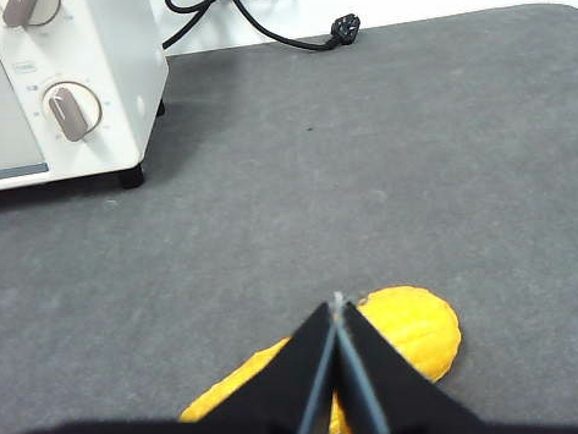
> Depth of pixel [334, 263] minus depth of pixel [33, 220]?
Roughly -8.7 cm.
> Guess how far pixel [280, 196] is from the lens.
Roughly 41.2 cm.
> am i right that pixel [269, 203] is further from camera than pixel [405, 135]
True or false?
False.
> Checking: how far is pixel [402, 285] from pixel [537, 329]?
Roughly 7.6 cm.
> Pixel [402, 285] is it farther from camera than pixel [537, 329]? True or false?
True.
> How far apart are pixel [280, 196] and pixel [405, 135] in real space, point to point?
Roughly 13.4 cm.
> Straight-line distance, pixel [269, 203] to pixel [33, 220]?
Roughly 17.4 cm.
